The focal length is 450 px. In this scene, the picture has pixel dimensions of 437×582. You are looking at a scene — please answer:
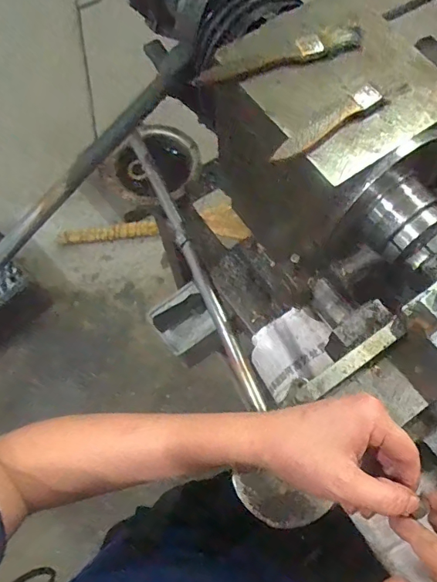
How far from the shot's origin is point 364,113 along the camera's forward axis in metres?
0.395

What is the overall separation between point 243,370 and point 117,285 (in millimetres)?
1157

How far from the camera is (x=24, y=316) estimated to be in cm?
143.1

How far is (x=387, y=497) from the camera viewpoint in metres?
0.252

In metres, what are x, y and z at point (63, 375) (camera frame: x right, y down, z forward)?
(-0.493, 0.277, 1.458)

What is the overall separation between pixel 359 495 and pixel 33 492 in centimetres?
23.3

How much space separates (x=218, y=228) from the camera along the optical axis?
5.200ft

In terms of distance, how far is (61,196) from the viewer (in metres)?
0.490

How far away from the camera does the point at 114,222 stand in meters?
1.582

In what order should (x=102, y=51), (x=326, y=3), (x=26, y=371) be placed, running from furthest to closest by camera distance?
1. (x=26, y=371)
2. (x=102, y=51)
3. (x=326, y=3)

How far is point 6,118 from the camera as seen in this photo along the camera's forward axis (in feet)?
4.234

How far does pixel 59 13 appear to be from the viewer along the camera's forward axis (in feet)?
3.707

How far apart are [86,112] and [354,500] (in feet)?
4.625

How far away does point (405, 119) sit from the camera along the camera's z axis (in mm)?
392

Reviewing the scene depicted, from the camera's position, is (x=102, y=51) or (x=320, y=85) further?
(x=102, y=51)

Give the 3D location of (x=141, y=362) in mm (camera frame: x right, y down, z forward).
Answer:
(-248, 238, 1469)

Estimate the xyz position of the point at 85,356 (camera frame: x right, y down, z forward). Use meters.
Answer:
(-0.430, 0.221, 1.483)

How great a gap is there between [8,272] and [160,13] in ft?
3.339

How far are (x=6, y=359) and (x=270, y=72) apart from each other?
126.0cm

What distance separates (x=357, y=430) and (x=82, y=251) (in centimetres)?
141.8

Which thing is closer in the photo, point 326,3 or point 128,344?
point 326,3

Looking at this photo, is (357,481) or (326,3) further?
(326,3)

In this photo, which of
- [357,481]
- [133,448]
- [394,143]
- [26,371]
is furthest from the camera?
[26,371]
